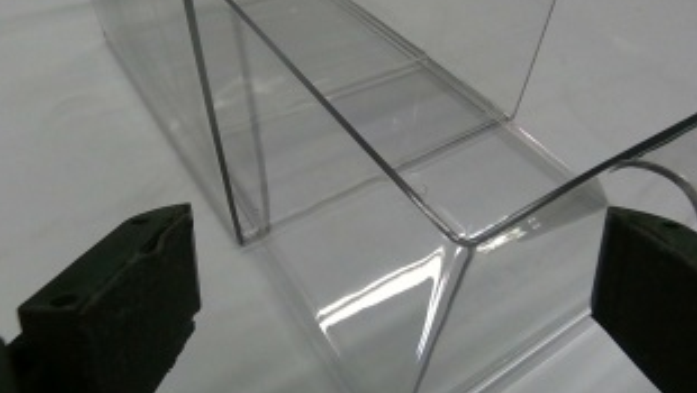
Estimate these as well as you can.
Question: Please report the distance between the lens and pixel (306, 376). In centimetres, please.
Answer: 15.9

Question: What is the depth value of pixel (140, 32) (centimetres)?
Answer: 19.6

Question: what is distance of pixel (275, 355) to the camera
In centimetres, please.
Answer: 16.4

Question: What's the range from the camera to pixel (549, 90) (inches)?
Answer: 10.8

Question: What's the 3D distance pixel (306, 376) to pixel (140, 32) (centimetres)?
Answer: 14.8

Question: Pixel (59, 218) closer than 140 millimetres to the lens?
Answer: no

